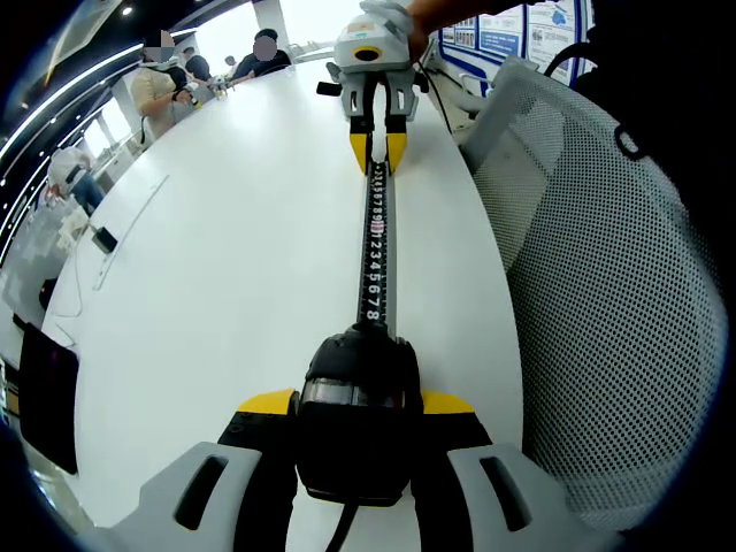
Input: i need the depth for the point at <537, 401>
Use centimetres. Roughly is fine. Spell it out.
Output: fourteen centimetres
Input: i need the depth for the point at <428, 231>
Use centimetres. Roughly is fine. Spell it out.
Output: twenty-two centimetres
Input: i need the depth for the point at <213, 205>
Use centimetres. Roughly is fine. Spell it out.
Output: twenty-nine centimetres
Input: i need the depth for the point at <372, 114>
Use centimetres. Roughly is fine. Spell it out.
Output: twenty-four centimetres
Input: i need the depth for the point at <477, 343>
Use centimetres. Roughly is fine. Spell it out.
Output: sixteen centimetres
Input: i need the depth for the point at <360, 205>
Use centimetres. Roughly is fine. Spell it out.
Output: twenty-five centimetres
